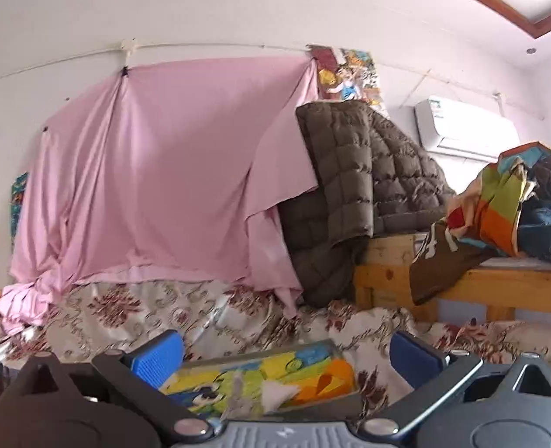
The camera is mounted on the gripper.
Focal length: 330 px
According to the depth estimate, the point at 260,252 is 95.2 centimeters from the camera.
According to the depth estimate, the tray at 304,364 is 57.6 centimeters from the camera.
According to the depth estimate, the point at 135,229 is 112.7 centimeters from the camera.
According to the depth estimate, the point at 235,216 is 124.5 centimeters from the camera.
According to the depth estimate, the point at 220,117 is 133.8 centimeters from the camera.
